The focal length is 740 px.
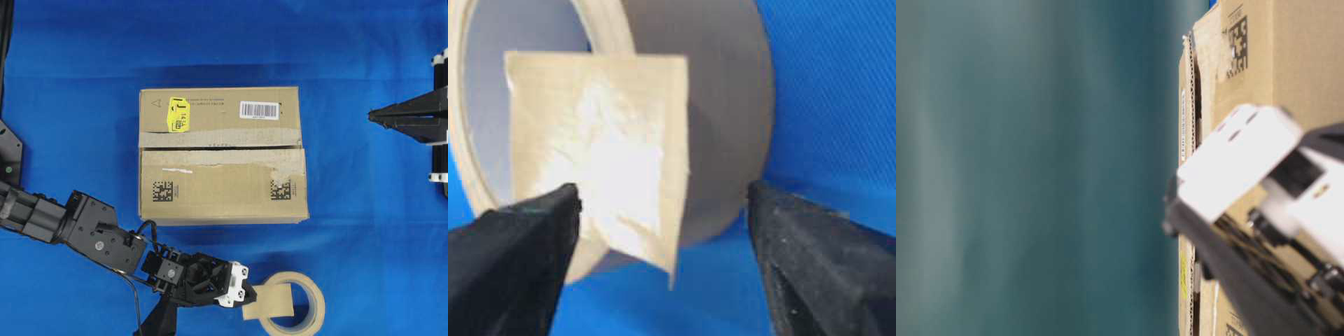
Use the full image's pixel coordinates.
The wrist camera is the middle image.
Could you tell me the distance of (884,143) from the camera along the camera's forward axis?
0.18 metres

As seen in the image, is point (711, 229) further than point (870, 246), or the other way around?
point (711, 229)

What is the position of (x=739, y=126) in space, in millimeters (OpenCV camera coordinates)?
(18, -11, 193)

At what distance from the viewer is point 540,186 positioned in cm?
18.9

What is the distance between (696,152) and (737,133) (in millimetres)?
16

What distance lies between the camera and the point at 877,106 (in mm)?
177

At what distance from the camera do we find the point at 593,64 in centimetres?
17.0

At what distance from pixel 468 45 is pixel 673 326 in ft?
0.36

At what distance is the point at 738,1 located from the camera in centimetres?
19.6

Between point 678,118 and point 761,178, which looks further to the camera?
point 761,178

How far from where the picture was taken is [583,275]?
0.19 m

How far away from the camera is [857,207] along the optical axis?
0.605 feet

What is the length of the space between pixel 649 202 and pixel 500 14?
9.5 centimetres

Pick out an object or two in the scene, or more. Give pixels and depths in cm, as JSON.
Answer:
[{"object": "tape roll", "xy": [677, 30], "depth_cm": 17.7}]

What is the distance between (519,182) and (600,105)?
0.04m

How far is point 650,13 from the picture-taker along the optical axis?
0.17 meters

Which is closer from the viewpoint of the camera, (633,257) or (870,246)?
(870,246)

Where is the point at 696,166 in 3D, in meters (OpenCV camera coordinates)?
(0.006, 0.000, 0.185)
